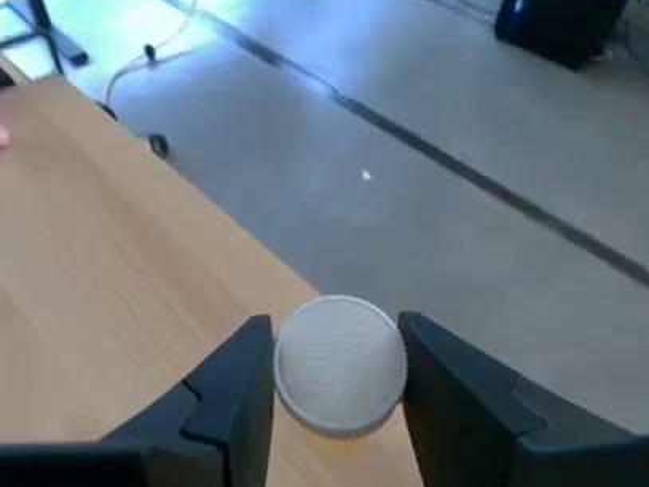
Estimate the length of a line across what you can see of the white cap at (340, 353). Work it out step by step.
Real size ~ 2.6 cm
Edge pixels: (340, 296), (340, 436)
Apparent size = 436 - 296 = 140 px
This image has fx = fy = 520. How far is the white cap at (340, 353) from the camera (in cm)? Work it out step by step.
Distance from the camera = focal length * real size / apparent size = 520 * 2.6 / 140 = 9.7 cm
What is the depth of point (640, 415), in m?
1.247
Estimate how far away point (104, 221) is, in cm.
28.9
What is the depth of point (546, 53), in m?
2.341
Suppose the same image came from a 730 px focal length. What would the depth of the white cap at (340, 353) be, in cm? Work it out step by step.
Distance from the camera = focal length * real size / apparent size = 730 * 2.6 / 140 = 13.6 cm
